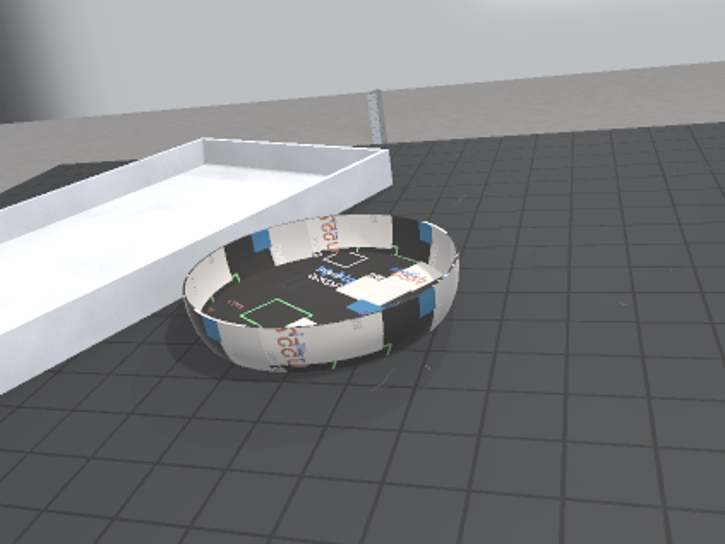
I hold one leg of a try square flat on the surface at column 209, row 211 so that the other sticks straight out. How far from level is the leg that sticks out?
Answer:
90°
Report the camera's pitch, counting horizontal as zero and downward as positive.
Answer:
23°
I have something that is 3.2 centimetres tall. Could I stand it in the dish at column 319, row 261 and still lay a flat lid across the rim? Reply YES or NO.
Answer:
NO
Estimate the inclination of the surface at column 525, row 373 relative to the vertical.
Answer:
90°
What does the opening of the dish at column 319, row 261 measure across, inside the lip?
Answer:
11.7 centimetres
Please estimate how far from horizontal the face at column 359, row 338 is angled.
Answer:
82°
